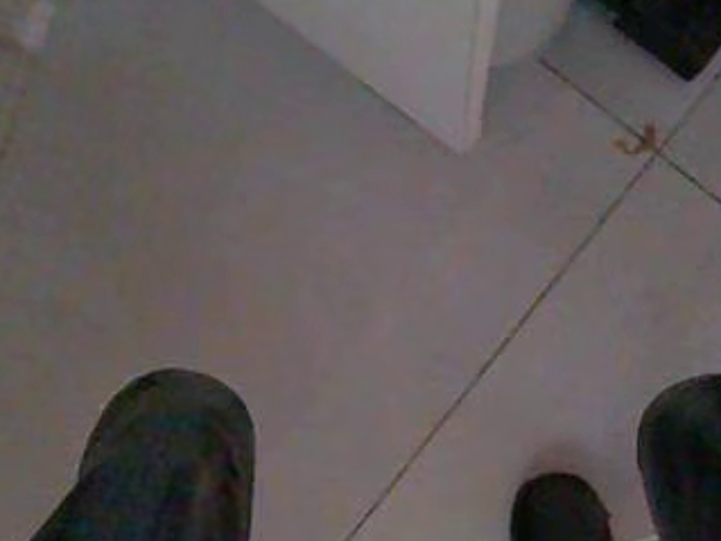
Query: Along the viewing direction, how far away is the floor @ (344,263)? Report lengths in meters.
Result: Close to 0.634 m.
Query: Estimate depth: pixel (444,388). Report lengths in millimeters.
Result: Pixel (444,388) sits about 621 mm away.
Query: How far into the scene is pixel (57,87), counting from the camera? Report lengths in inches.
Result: It's 26.8 in away.
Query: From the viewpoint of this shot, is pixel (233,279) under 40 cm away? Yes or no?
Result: No
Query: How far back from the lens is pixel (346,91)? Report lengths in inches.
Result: Depth: 25.3 in.
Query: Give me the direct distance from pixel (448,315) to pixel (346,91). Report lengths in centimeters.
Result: It's about 16.7 cm.
